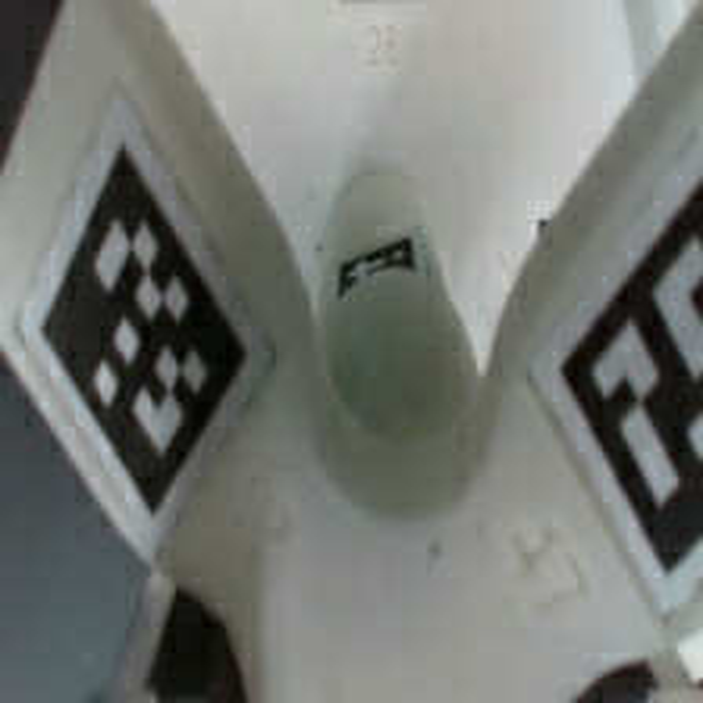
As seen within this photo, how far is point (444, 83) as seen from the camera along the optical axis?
16.2 cm

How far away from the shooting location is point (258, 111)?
0.536 ft

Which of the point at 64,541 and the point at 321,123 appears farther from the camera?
the point at 64,541

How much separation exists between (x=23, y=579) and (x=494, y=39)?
0.220 m

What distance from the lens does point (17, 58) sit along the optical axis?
159 millimetres

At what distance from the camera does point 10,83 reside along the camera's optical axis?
6.33 inches

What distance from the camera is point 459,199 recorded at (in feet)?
0.530

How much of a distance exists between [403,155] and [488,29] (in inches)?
1.35

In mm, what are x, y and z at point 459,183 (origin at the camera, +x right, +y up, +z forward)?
(33, 30, 160)

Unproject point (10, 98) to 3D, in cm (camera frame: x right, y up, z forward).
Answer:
(-11.3, 4.5, 16.2)

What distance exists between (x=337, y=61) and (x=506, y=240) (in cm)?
6.4

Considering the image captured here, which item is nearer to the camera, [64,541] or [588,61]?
[588,61]

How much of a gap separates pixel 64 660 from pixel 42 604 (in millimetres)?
19

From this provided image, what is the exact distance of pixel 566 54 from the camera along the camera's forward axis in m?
0.160

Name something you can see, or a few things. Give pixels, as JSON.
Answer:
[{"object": "leg", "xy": [400, 362]}]

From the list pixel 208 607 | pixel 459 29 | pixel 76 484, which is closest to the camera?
pixel 208 607

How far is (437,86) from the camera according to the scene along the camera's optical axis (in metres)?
0.162

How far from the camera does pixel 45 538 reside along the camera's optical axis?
204 mm
